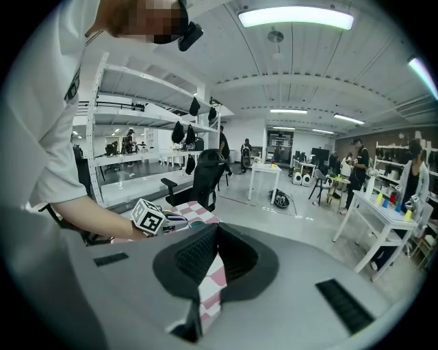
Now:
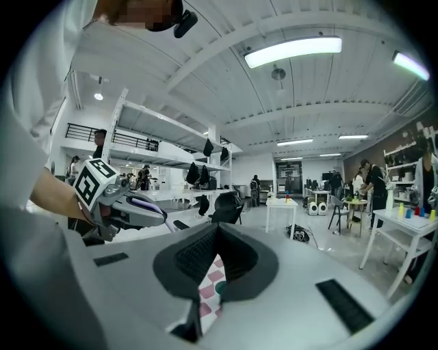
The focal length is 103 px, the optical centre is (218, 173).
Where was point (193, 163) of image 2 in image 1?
[178, 122]
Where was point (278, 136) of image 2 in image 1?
[272, 102]
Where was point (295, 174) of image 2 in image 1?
[285, 144]
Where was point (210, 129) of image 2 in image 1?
[199, 88]
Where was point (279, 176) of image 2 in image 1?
[269, 144]
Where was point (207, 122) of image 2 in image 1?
[196, 81]
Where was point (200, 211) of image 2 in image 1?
[187, 170]
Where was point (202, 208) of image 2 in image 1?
[188, 168]
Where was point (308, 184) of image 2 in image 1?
[297, 155]
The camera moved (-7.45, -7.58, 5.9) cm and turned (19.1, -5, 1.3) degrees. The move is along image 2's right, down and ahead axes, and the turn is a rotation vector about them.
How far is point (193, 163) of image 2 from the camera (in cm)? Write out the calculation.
In image 1: (178, 122)
Lens distortion: too large to triangulate
Depth by eye: about 125.3 cm
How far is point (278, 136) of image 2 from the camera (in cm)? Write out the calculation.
In image 1: (272, 102)
Lens distortion: too large to triangulate
Depth by eye: about 343.2 cm
